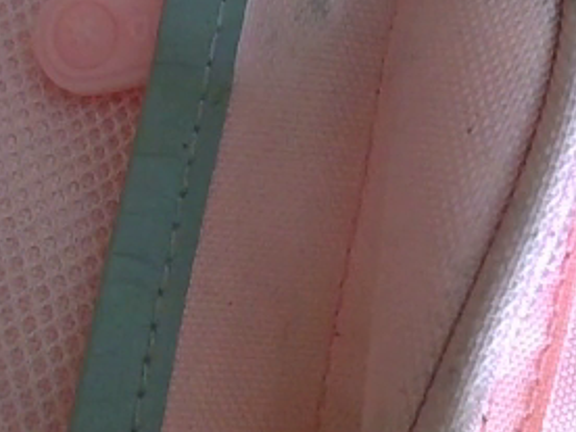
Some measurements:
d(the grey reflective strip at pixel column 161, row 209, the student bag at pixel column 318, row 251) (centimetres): 1.8
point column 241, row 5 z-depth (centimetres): 9.5
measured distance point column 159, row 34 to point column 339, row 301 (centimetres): 3.6
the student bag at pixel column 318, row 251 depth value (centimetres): 9.2
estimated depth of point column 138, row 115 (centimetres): 9.4
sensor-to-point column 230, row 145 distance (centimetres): 9.3
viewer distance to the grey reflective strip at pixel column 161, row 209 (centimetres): 9.2
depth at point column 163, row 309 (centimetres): 9.1
